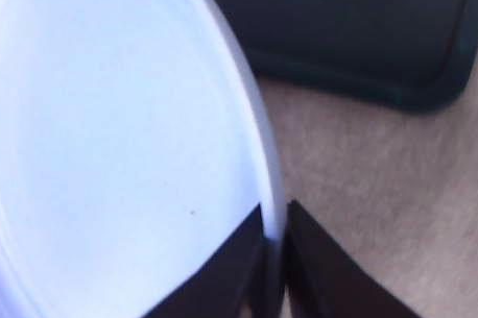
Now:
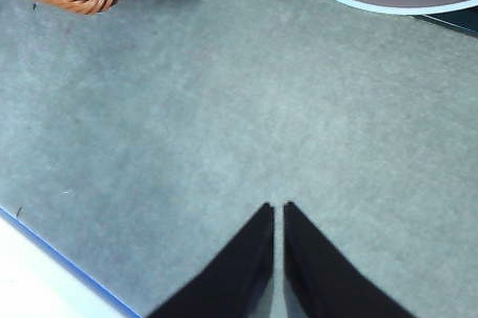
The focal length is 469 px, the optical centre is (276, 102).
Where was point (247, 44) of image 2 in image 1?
hidden
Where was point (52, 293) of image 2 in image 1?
out of view
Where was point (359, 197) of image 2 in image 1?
hidden
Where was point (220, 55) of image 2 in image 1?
hidden
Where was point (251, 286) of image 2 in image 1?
on the gripper
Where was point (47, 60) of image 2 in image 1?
out of view
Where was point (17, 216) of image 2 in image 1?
out of view
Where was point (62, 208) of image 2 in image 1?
out of view
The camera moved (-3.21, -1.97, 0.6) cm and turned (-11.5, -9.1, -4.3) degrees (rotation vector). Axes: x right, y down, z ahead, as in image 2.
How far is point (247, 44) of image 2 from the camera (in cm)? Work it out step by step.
Match in image 1: hidden, so can't triangulate
Depth ≈ 29.3 cm
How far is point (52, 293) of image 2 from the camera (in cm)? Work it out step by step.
Match in image 1: out of view, so can't triangulate
Depth ≈ 33.6 cm
